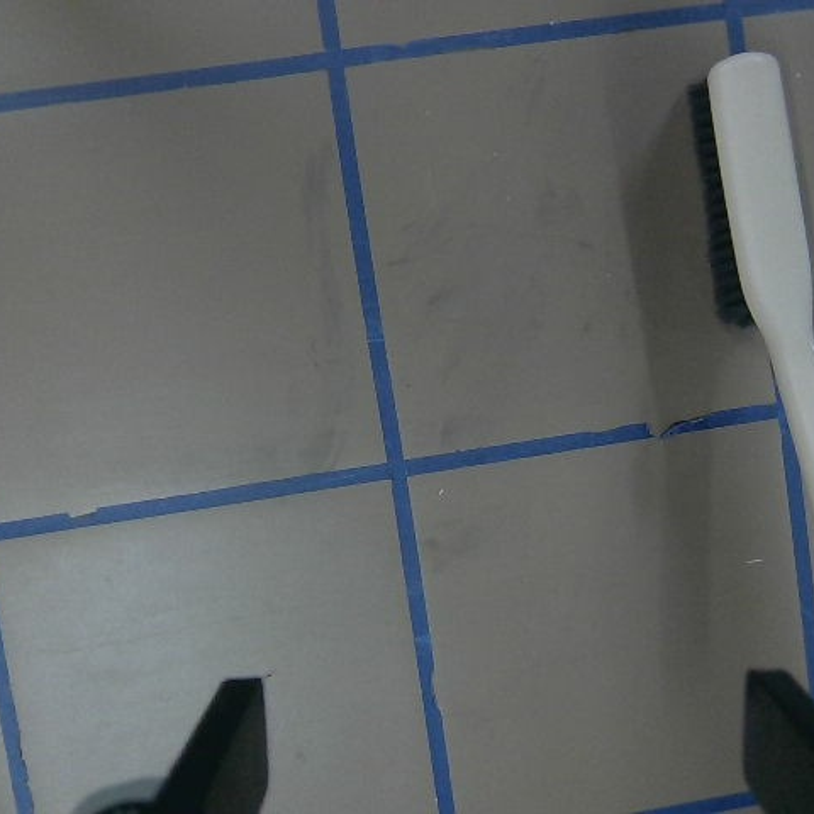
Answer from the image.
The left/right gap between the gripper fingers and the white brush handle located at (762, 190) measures 15.9 cm to the right.
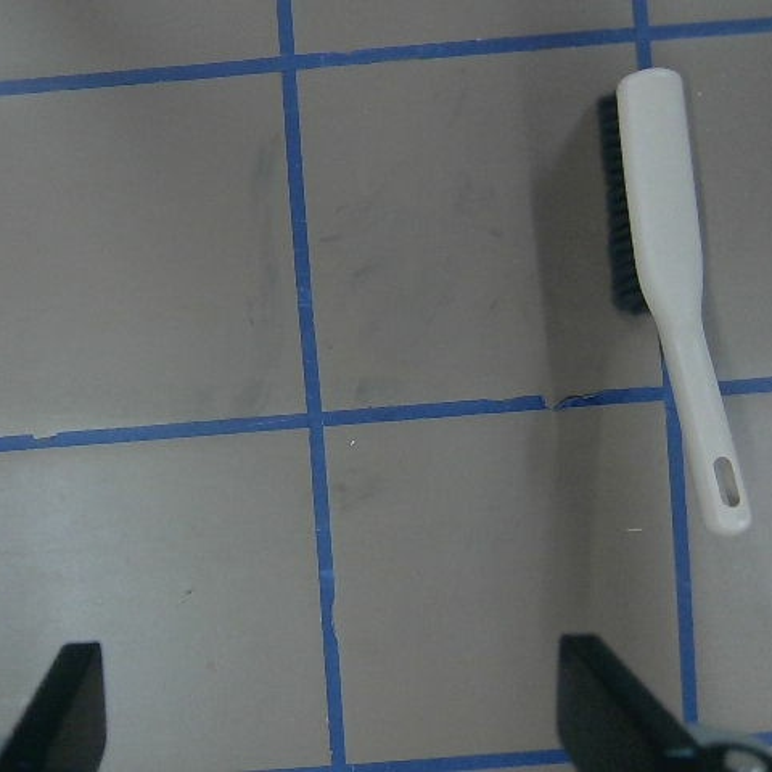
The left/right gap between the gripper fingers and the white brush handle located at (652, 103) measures 21.8 cm to the right.
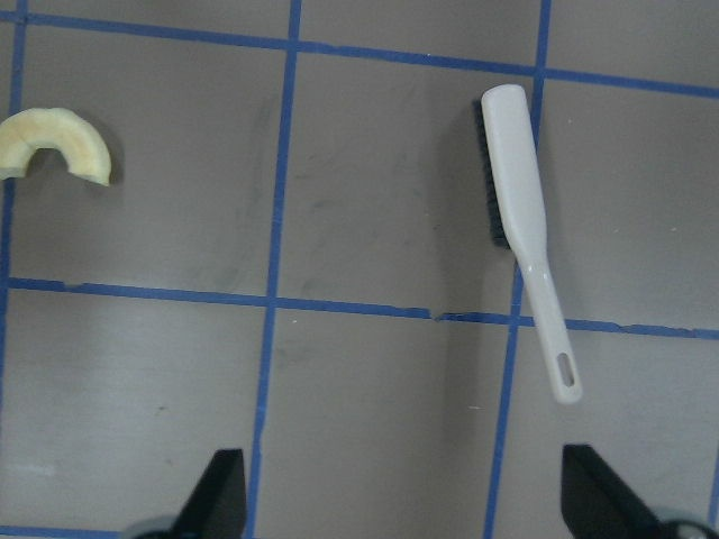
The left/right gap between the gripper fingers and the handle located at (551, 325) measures 15.3 cm to the right.
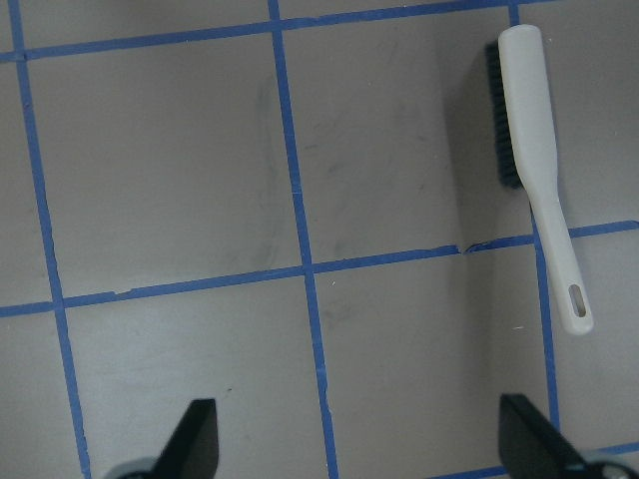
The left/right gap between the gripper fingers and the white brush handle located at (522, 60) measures 17.0 cm to the right.
